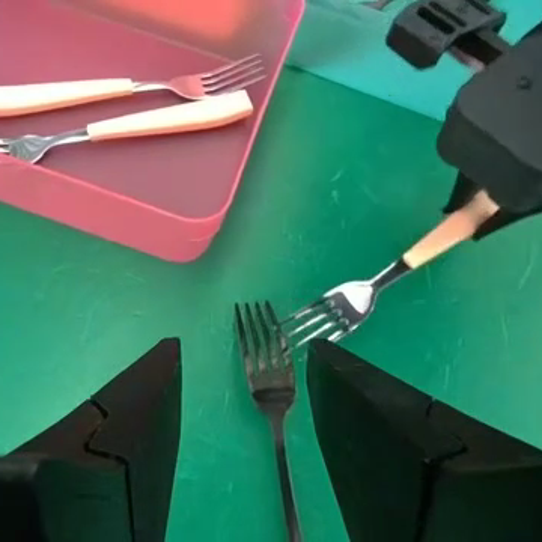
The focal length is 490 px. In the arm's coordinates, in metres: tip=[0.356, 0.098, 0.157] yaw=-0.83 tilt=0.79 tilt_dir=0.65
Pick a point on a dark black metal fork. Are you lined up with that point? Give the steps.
Dark black metal fork: pixel (267, 360)
Where the gripper would land if it went straight down: (193, 442)
Error right in the picture: about 0.040 m
Error up in the picture: about 0.044 m
Picture right, in the arm's axes = (cos(yaw), sin(yaw)) = (cos(-0.83), sin(-0.83)) = (0.675, -0.738)
Picture up, in the arm's axes = (-sin(yaw), cos(yaw)) = (0.738, 0.675)
Move = error right * picture right + error up * picture up = 0.040 * (0.675, -0.738) + 0.044 * (0.738, 0.675) = (0.059, 0.000) m
Target = tip + move = (0.356, 0.098) + (0.059, 0.000) = (0.415, 0.098) m
Distance to move = sqrt(0.059^2 + 0.000^2) = 0.059 m
Lined up (within 0.02 m)? 0.059 >= 0.02, so no
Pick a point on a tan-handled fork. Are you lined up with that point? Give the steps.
Tan-handled fork: pixel (17, 100)
Where the gripper would land if it went straight down: (193, 442)
Error right in the picture: about -0.116 m
Error up in the picture: about 0.205 m
Picture right, in the arm's axes = (cos(yaw), sin(yaw)) = (cos(-0.83), sin(-0.83)) = (0.675, -0.738)
Picture up, in the arm's axes = (-sin(yaw), cos(yaw)) = (0.738, 0.675)
Move = error right * picture right + error up * picture up = -0.116 * (0.675, -0.738) + 0.205 * (0.738, 0.675) = (0.073, 0.224) m
Target = tip + move = (0.356, 0.098) + (0.073, 0.224) = (0.429, 0.322) m
Distance to move = sqrt(0.073^2 + 0.224^2) = 0.236 m
Lined up (within 0.02 m)? 0.236 >= 0.02, so no
